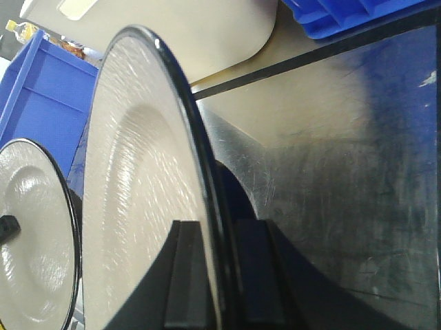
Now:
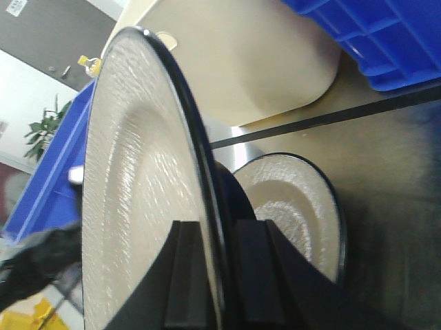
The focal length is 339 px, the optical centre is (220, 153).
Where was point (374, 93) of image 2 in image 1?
[310, 41]
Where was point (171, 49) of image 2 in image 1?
[96, 4]
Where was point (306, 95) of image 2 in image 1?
[247, 49]
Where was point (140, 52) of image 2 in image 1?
moved
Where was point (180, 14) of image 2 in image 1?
out of view
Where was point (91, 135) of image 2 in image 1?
moved
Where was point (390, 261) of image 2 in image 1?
[328, 203]
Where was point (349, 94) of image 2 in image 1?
[288, 45]
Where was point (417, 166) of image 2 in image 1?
[351, 111]
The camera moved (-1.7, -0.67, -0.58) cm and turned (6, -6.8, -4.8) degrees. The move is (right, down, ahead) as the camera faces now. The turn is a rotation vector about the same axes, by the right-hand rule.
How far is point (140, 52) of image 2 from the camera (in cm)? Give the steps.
Match in image 1: it moved, so can't triangulate
Estimated depth ≈ 14.2 cm
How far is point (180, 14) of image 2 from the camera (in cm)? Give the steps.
Match in image 1: out of view, so can't triangulate
Estimated depth ≈ 34.9 cm
